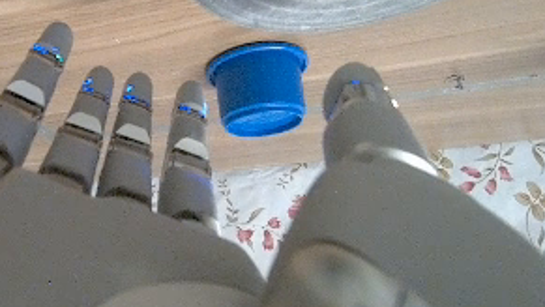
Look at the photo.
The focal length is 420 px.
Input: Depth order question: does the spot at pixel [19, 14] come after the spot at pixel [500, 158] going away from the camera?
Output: no
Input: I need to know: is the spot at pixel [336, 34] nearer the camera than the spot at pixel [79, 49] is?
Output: no
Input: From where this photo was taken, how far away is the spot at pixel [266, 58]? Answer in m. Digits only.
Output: 0.314
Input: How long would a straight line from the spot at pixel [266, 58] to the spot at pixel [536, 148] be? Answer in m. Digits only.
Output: 0.568
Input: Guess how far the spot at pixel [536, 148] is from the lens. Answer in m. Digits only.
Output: 0.744
